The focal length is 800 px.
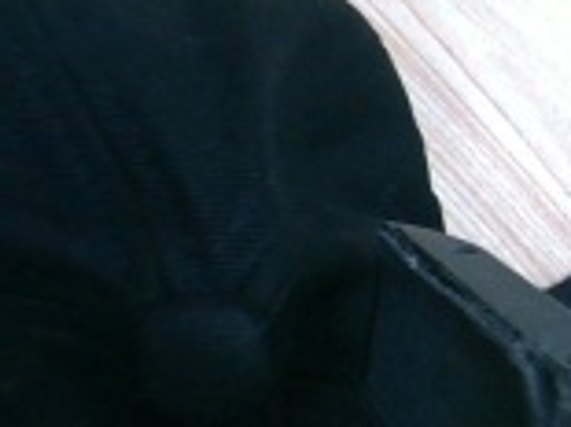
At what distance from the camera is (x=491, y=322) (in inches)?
3.38

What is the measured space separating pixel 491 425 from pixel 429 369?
0.042ft

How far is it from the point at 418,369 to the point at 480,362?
1.3cm

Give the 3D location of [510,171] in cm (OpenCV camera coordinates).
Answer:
(6.1, -1.2, 24.8)

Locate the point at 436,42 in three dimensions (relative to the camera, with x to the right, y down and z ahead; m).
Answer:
(0.041, -0.049, 0.246)

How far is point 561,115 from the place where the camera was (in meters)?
0.26

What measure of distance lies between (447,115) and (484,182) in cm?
2.1

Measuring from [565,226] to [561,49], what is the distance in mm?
52

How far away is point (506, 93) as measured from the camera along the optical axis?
0.25m

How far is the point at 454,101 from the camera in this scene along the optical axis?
0.804 feet

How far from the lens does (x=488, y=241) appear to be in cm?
24.2

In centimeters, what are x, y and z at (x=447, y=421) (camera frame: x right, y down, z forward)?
(1.7, 2.2, 9.2)

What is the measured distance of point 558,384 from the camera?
0.08 metres

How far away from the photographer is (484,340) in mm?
85

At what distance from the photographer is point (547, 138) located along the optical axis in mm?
253

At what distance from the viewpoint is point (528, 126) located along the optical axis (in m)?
0.25
